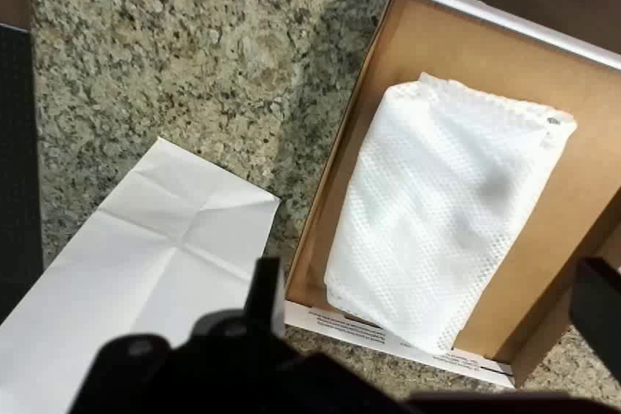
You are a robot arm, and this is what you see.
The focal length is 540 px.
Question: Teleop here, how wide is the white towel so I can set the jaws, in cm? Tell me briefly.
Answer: Around 17.8 cm across.

